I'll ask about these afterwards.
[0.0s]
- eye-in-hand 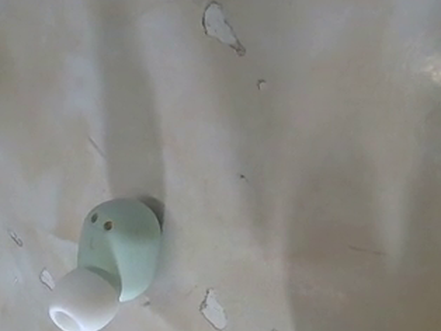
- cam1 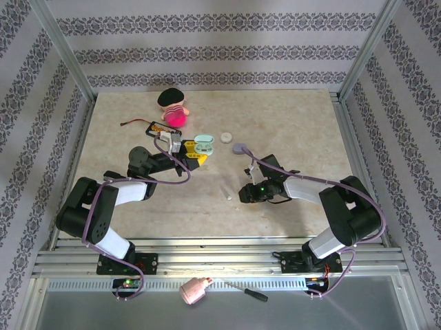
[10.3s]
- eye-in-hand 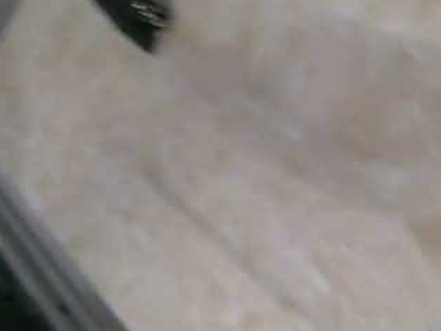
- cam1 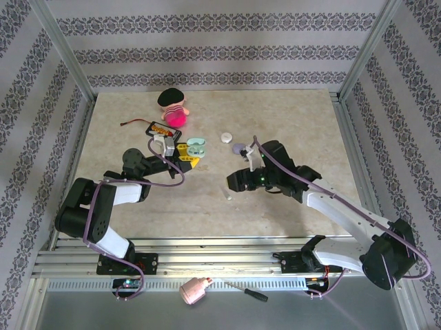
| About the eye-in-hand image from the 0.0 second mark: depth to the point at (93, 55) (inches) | 5.0 |
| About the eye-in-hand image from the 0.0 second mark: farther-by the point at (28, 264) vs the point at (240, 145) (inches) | 1.9 |
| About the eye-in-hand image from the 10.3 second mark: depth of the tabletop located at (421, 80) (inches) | 11.1 |
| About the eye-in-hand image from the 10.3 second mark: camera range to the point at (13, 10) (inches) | 26.3 |
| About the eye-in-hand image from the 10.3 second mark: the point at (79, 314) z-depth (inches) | 16.8 |
